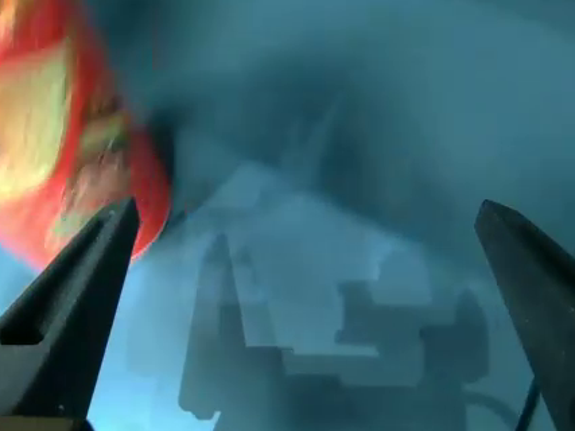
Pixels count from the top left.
Say how far the spot at <358, 10> is from the spot at <260, 362>. Use cm. Number only.

19.4

Now find how far the spot at <26, 400> is from the spot at <278, 224>. Use cm. Number only.

13.8

camera-to-spot at <537, 357> minus camera-to-spot at <26, 400>? Use cm. Number only.

3.0

What's the camera depth reading for the spot at <358, 10>? Use cm. Number only.

24.7

How far away does the spot at <278, 224> sit from the point where this was shot? Use cm. Number only.

19.6

Identify whichever of the spot at <260, 362> and the spot at <166, 31> lies farther from the camera.

spot at <166, 31>

Estimate the distance from the camera to the spot at <325, 402>. Use cm. Number only.

16.6

